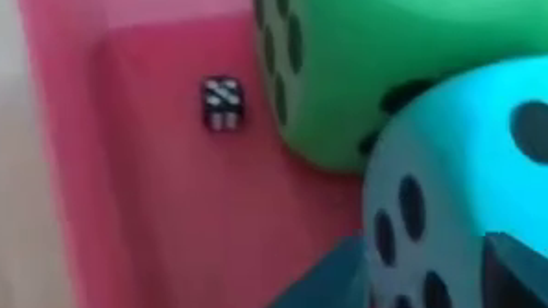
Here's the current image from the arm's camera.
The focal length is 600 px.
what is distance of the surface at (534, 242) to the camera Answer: Somewhere near 4.7 inches.
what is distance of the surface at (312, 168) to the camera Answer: Somewhere near 8.3 inches.
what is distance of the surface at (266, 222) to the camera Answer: Somewhere near 7.9 inches.
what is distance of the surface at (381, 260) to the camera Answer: Somewhere near 6.7 inches.
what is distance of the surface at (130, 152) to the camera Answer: Somewhere near 8.2 inches.
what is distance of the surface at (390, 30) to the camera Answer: Somewhere near 5.7 inches.
